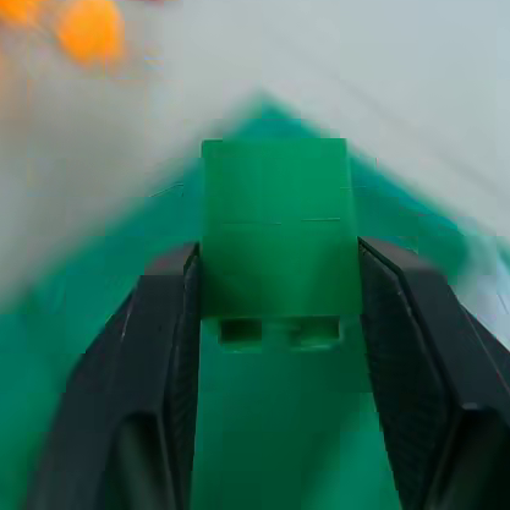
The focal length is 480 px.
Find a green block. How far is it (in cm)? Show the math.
Position in the image: (279, 240)
Edges: (277, 140), (283, 342)
Apparent span = sqrt((283 - 277)^2 + (342 - 140)^2) = 202 px
Physical span ≈ 4.1 cm
Distance = focal length * physical span / apparent span = 480 * 4.1 / 202 = 9.7 cm
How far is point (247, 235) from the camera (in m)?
0.092
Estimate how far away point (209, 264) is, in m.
0.091
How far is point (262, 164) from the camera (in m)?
0.097
